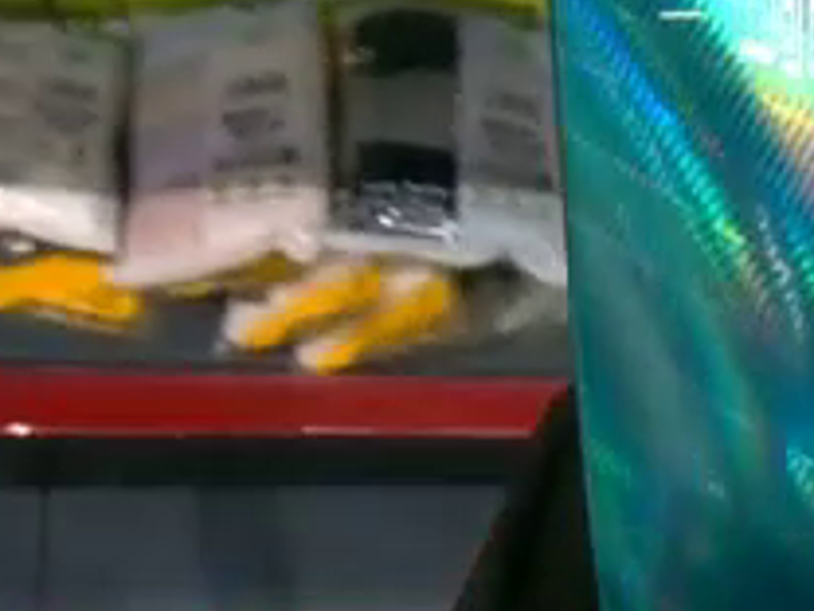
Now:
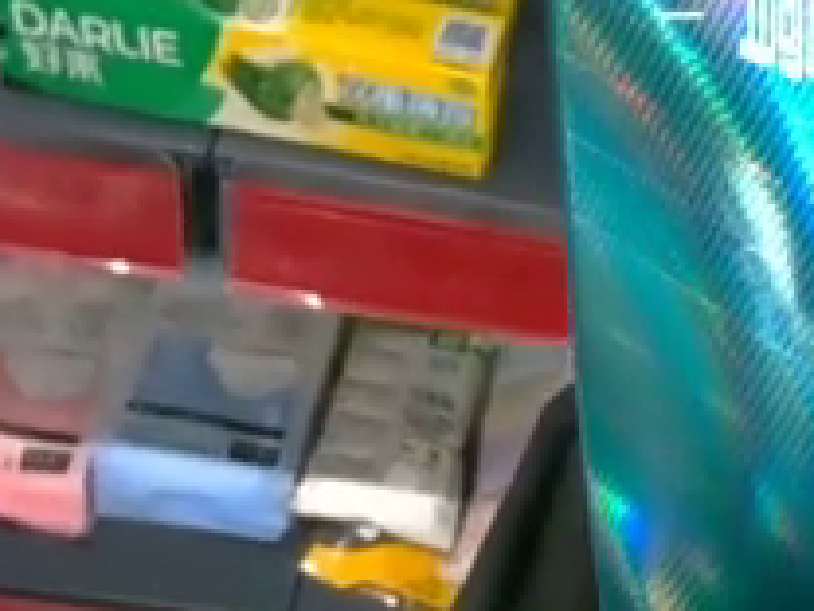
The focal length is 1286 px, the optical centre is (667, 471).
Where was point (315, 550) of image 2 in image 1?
out of view
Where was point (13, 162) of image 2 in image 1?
out of view
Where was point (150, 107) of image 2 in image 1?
out of view
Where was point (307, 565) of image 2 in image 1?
out of view
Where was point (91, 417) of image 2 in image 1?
out of view
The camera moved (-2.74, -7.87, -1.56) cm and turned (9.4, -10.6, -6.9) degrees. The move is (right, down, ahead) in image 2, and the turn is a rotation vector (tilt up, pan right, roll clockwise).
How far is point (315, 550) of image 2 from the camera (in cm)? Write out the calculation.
Match in image 1: out of view, so can't triangulate
Depth ≈ 82.8 cm
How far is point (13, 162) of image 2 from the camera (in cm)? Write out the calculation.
Match in image 1: out of view, so can't triangulate
Depth ≈ 43.1 cm
